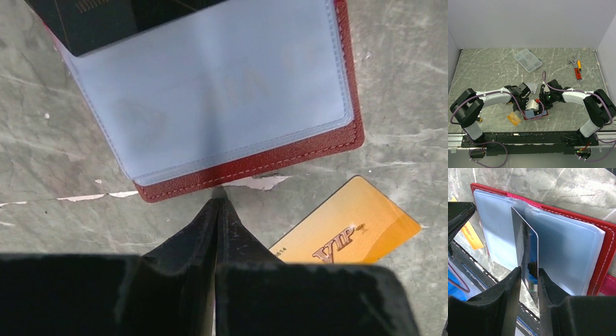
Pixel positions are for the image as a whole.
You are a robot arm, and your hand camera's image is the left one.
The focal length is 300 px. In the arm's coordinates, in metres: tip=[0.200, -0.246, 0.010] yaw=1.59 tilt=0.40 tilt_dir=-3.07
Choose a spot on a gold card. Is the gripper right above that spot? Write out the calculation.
Gold card: at (349, 224)
Where the gripper would land: (220, 202)
Offset right in the picture: about 0.068 m
Offset up in the picture: about -0.013 m
Picture right, in the arm's axes = (cos(yaw), sin(yaw)) = (cos(1.59), sin(1.59)) = (-0.019, 1.000)
Picture up, in the arm's axes = (-sin(yaw), cos(yaw)) = (-1.000, -0.019)
Move = offset right * picture right + offset up * picture up = 0.068 * (-0.019, 1.000) + (-0.013) * (-1.000, -0.019) = (0.012, 0.068) m
Goal = tip + move = (0.200, -0.246) + (0.012, 0.068) = (0.212, -0.178) m
Length of the move = sqrt(0.012^2 + 0.068^2) = 0.069 m
Lined up (within 0.02 m)? 0.069 >= 0.02, so no
